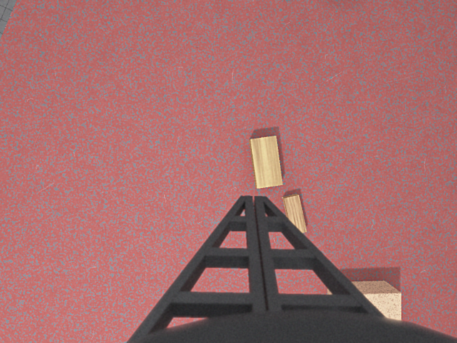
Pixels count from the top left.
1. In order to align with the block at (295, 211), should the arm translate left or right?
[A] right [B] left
A
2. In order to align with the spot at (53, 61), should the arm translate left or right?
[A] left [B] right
A
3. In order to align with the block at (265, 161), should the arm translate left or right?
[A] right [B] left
A
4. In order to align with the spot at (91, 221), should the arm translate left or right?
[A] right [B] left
B
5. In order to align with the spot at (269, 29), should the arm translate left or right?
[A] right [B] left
A
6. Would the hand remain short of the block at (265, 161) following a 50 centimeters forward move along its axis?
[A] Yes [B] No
B
